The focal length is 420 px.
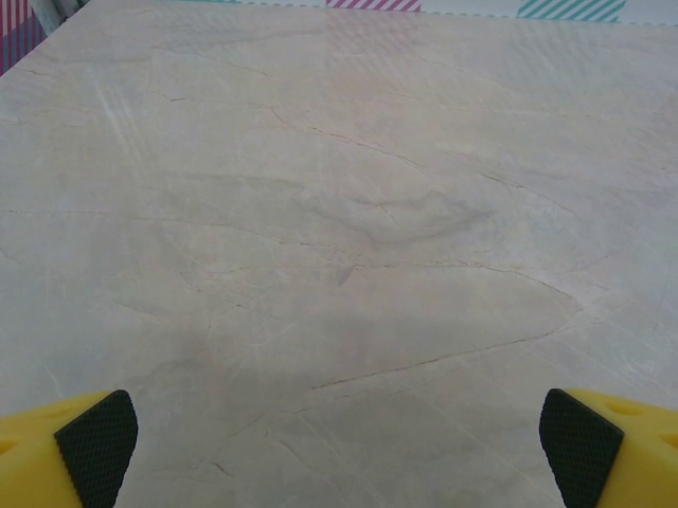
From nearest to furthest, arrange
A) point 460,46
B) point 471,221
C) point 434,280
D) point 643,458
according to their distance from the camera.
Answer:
point 643,458 → point 434,280 → point 471,221 → point 460,46

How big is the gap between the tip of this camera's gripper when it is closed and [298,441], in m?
0.06

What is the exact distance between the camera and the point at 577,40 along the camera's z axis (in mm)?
328

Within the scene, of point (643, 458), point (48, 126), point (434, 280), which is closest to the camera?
point (643, 458)

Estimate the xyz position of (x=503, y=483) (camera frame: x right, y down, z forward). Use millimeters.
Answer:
(56, 75, 135)

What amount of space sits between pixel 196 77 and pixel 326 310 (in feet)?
0.69

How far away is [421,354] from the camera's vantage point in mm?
164

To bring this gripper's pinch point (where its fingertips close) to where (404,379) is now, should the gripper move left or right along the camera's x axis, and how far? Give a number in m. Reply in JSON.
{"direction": "right", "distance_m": 0.026}

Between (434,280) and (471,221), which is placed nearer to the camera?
(434,280)

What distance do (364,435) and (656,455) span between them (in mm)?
96

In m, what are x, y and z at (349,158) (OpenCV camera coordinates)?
(0.009, -0.056, 0.238)

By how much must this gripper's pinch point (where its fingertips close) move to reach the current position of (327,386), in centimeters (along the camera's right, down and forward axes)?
(-0.3, 1.4, 6.3)

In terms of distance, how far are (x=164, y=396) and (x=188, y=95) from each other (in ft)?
0.68

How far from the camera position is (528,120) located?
0.26 metres

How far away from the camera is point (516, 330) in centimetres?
17.0

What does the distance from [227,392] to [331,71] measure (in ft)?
0.77

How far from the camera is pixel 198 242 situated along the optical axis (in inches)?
7.83

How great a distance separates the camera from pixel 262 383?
0.512 ft

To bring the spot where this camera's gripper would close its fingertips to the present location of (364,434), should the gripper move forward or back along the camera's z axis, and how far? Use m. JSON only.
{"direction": "forward", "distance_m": 0.052}

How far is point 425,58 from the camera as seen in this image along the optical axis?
0.31m

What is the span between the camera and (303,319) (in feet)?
0.57

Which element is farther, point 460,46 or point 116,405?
point 460,46

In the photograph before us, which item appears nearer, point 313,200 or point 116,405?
point 116,405

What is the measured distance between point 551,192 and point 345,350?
0.14m

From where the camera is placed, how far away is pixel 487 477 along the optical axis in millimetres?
136

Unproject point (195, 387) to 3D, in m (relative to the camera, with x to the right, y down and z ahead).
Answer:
(-0.051, 0.050, 0.155)

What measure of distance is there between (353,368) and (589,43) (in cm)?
33.2
